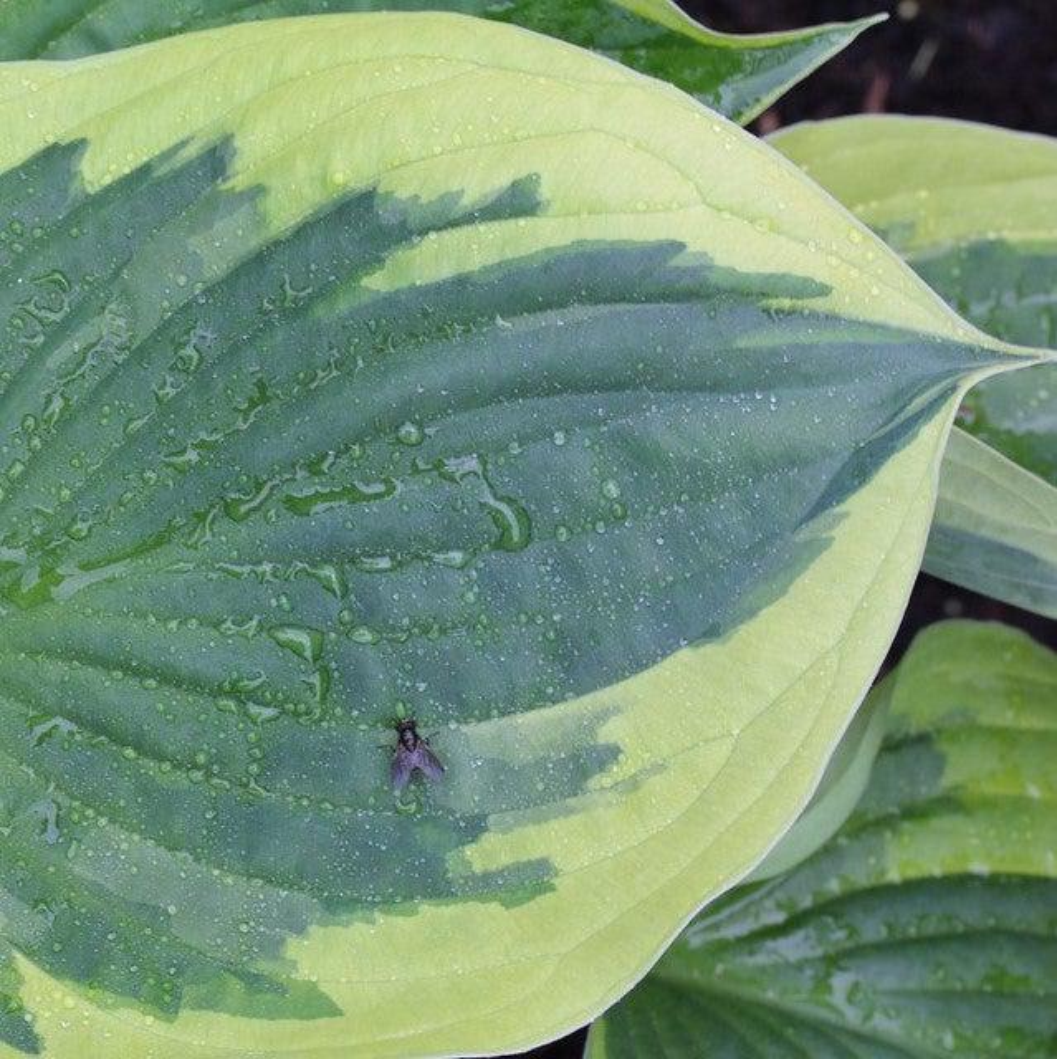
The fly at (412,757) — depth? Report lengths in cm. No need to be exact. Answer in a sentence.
The z-distance from the camera to the fly at (412,757) is 22 centimeters.
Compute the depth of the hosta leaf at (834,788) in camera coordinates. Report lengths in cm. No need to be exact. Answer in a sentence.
From the look of it, the hosta leaf at (834,788) is 26 centimeters from the camera.
